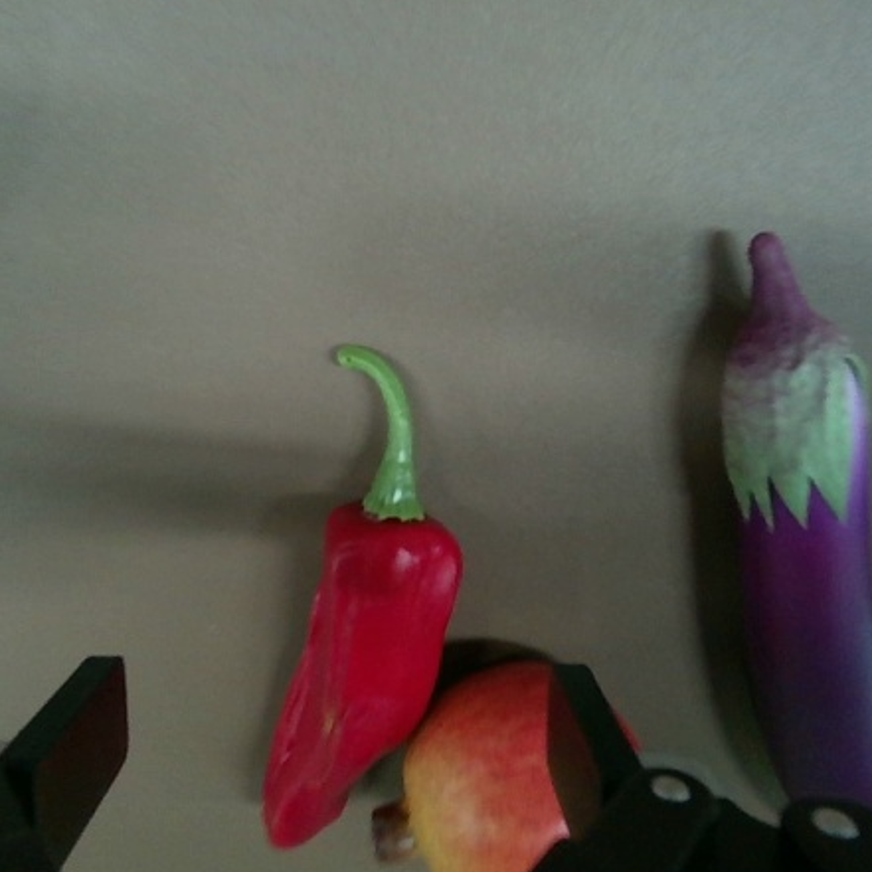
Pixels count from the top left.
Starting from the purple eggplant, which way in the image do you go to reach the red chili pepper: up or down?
down
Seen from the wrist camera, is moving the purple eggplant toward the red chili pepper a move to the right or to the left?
left
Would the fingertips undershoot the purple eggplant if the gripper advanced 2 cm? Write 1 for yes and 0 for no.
1
